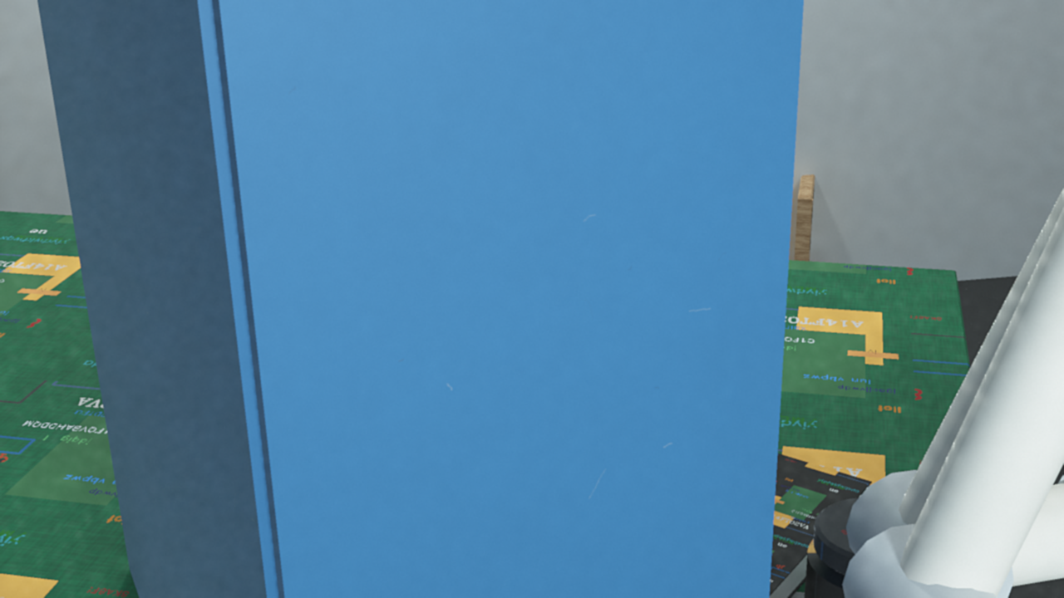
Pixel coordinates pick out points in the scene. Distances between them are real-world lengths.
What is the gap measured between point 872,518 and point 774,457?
218 mm

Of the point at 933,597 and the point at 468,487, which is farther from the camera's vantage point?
the point at 933,597

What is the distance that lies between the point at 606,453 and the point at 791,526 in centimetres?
46.4

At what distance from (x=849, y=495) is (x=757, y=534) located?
1.460ft

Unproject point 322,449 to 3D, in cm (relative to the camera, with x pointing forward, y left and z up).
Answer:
(39.0, 5.9, -4.2)

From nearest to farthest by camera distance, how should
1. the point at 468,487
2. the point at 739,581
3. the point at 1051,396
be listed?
the point at 468,487
the point at 739,581
the point at 1051,396

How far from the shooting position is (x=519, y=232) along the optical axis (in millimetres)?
391

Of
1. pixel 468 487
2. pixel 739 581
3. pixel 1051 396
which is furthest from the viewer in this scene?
pixel 1051 396

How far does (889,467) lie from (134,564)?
50.8 centimetres

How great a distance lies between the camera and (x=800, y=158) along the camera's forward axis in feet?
10.808

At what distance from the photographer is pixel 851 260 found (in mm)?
3423

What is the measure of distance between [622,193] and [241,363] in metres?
0.118

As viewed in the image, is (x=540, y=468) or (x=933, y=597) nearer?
(x=540, y=468)

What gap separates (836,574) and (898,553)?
4.35 inches

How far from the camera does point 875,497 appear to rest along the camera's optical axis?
2.185ft

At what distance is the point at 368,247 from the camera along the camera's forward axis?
0.374 meters

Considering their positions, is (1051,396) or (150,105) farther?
(1051,396)

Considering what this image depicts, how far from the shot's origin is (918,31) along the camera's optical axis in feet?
10.545

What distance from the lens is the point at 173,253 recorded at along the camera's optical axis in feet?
1.490

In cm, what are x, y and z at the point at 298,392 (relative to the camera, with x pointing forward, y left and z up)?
(38.0, 6.4, -2.6)

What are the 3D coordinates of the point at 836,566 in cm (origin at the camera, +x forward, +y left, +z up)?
(71.5, -15.7, -13.8)

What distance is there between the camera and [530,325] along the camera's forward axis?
404mm

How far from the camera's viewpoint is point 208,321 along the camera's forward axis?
41.5cm
